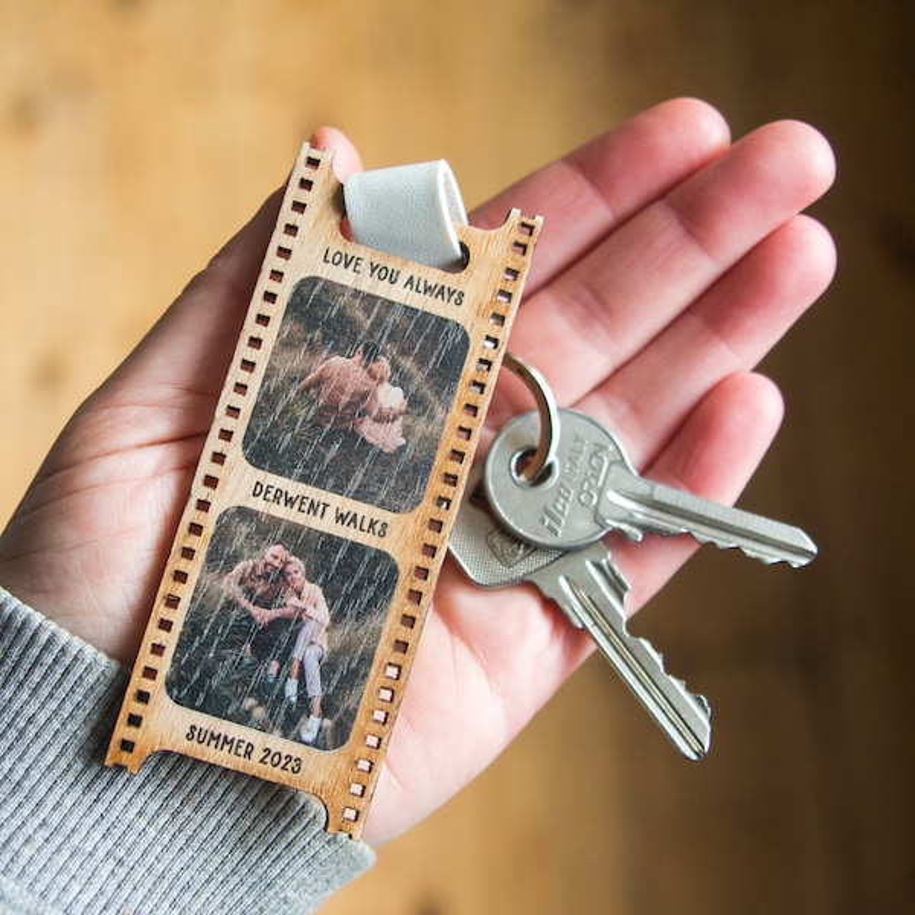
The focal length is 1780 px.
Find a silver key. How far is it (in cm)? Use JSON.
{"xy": [615, 499], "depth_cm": 29.8}
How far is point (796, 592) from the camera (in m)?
0.400
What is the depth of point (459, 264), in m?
0.277
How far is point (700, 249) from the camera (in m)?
0.317
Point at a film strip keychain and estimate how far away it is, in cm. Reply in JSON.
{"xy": [327, 487], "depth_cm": 27.2}
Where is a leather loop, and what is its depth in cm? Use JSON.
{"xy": [407, 212], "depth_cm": 27.3}
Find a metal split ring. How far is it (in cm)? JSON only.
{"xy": [543, 414], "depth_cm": 29.6}
